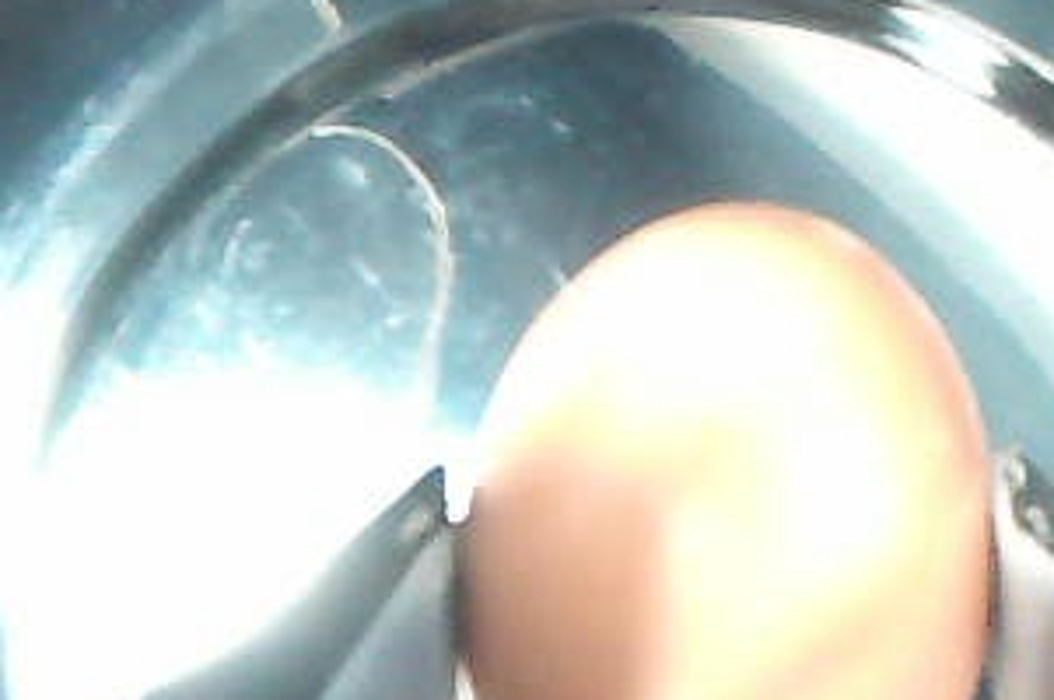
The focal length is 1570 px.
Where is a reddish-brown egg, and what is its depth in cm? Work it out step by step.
Location: (719, 456)
Endpoints: (463, 575), (991, 560)
Span in pixels = √((991 − 463)² + (575 − 560)²) = 528 px
True span ≈ 3.9 cm
Depth = focal length × true span / span in pixels = 1570 × 3.9 / 528 = 11.6 cm
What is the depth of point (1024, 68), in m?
0.178
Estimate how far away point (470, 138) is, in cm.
17.7
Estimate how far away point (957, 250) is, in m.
0.181
